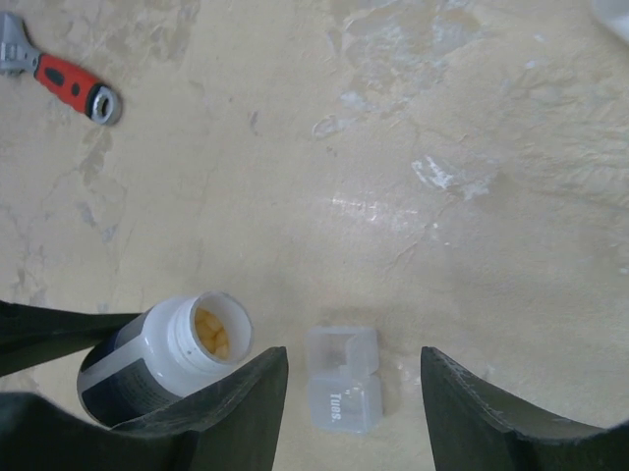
Q: Please identify which of point (191, 269) and point (564, 385) is nearest the camera.
A: point (564, 385)
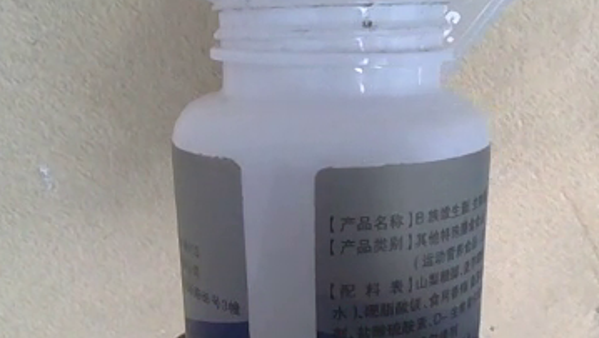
Q: Please identify which of point (87, 213) and point (292, 42) is nearest the camera.
A: point (292, 42)
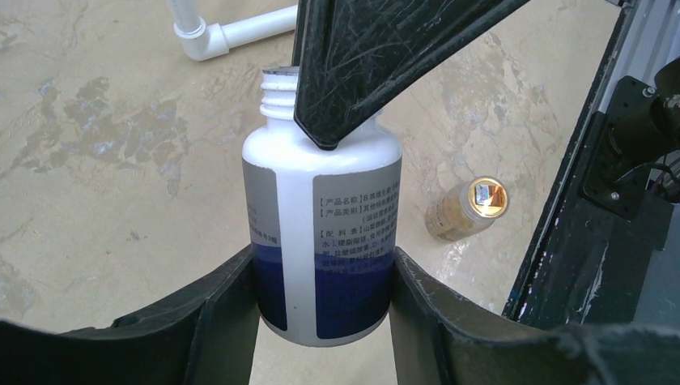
Q: Please identify which of point (325, 22) and point (467, 220) is nearest the camera.
A: point (325, 22)
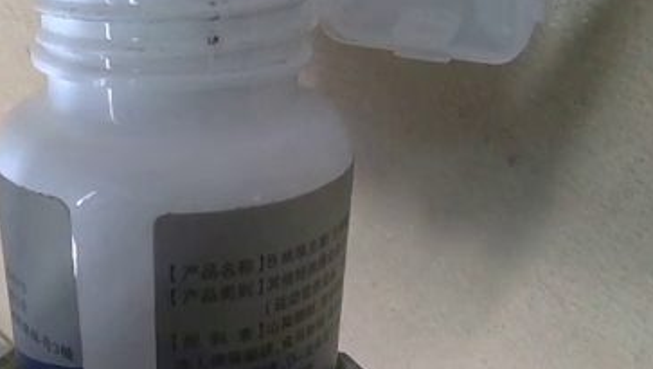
Q: Please identify which of point (184, 119) and point (495, 76) is nearest the camera.
A: point (184, 119)
